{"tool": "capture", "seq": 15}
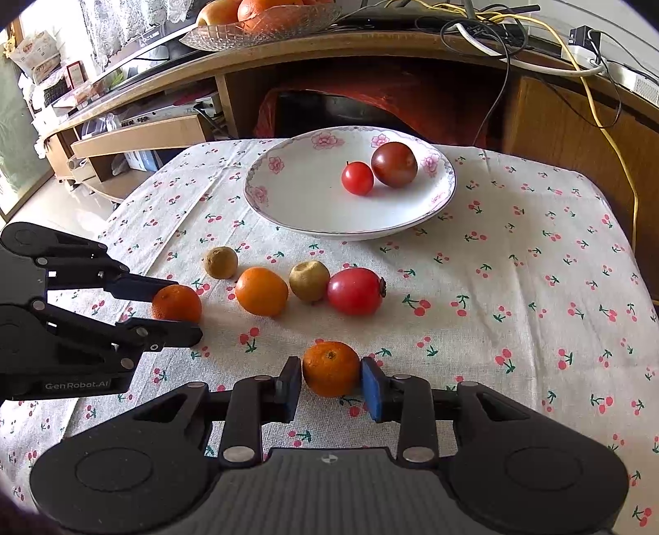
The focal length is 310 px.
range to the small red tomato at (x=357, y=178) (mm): 253
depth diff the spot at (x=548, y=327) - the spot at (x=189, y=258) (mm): -82
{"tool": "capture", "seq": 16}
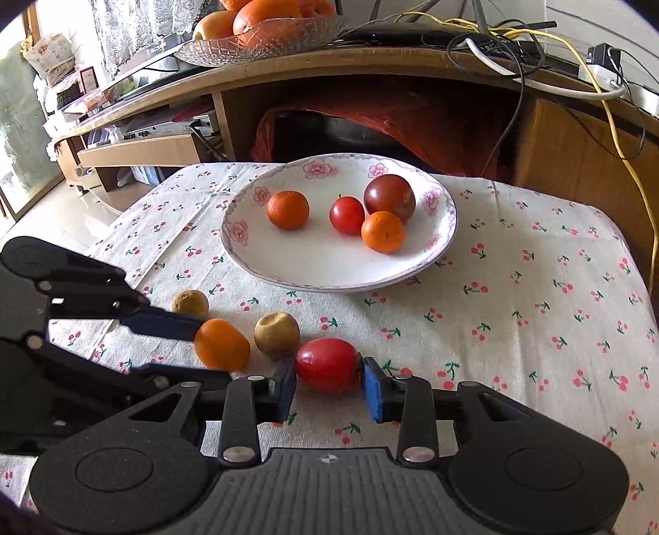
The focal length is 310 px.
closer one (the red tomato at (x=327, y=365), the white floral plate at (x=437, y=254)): red tomato
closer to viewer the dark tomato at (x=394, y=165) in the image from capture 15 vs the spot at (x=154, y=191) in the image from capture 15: dark tomato at (x=394, y=165) in the image from capture 15
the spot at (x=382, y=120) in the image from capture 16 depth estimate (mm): 340
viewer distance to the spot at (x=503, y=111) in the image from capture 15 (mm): 385
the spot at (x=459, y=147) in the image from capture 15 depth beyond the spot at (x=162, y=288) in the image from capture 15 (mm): 121
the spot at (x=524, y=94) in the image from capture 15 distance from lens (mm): 249
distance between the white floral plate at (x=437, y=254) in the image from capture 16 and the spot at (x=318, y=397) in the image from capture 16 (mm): 108
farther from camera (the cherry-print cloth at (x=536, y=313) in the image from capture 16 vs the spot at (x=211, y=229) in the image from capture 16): spot at (x=211, y=229) in the image from capture 16
